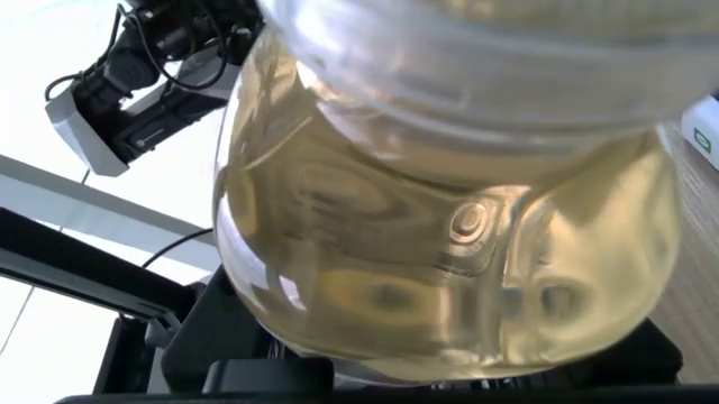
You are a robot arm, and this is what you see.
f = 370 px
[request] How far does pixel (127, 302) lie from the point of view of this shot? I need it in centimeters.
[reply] 28.5 cm
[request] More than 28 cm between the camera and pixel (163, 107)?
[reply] yes
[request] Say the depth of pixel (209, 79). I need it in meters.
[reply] 0.481 m
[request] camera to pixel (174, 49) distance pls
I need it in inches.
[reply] 18.6 in
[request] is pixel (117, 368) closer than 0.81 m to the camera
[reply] yes
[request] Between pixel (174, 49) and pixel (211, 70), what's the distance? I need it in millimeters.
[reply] 52 mm
